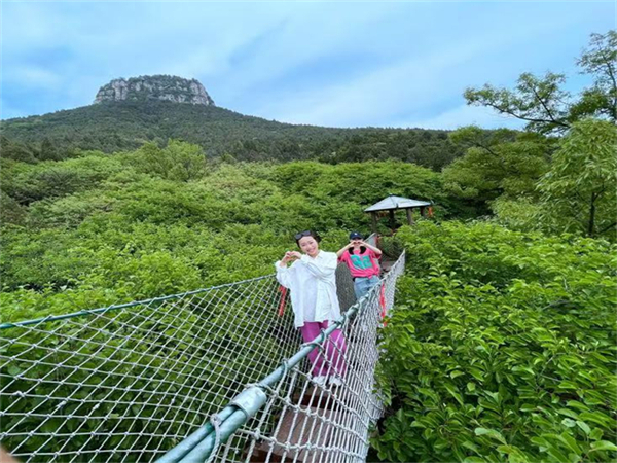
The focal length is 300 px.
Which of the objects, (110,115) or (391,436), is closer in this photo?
(391,436)

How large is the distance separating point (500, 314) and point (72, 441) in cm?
213

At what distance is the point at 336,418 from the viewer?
1.24 meters

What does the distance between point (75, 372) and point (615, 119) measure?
11.7m

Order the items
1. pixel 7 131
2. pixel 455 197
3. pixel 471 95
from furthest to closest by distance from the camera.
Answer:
pixel 7 131, pixel 455 197, pixel 471 95

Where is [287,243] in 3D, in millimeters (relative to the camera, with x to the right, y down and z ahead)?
(-453, 254, 6500)

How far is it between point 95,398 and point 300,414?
1.08 metres

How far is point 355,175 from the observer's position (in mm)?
12836

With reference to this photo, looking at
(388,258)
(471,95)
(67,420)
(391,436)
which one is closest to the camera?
(67,420)

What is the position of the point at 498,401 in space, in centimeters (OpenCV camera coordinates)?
(77, 69, 122)

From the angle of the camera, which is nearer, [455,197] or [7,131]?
[455,197]

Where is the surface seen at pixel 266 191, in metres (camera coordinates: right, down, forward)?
(-1.68, -1.60, 12.24)

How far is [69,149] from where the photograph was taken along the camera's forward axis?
653 inches

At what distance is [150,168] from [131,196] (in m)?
5.25

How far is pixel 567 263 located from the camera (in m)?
2.29

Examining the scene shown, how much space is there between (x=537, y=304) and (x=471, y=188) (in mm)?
9796

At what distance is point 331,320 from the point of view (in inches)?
79.5

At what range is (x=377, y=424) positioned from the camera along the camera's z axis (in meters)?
1.79

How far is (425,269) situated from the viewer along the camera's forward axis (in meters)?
4.11

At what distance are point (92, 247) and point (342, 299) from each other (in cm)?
451

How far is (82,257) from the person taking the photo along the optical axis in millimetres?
4215

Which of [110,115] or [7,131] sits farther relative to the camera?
[110,115]

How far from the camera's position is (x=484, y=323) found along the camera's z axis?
1797 millimetres
